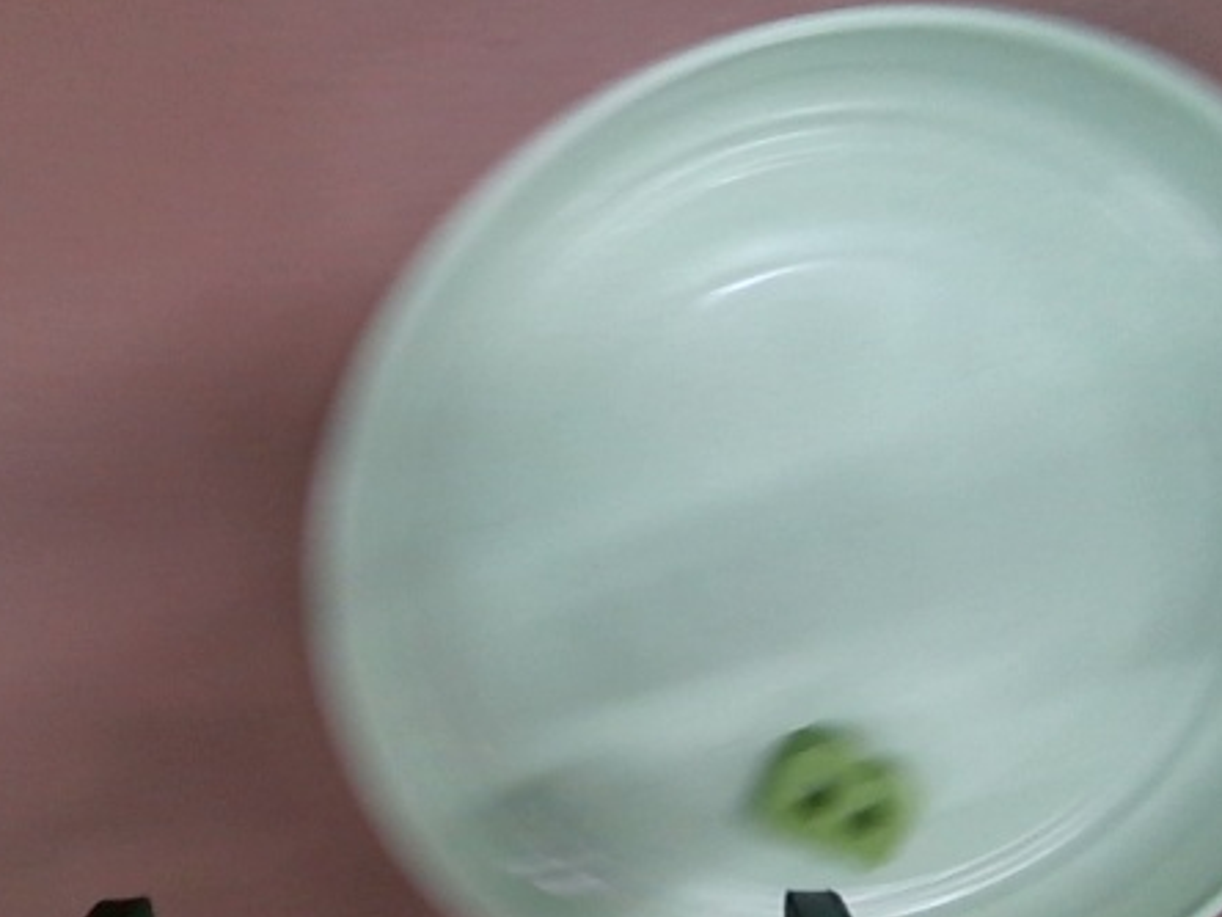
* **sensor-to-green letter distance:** 9 inches.
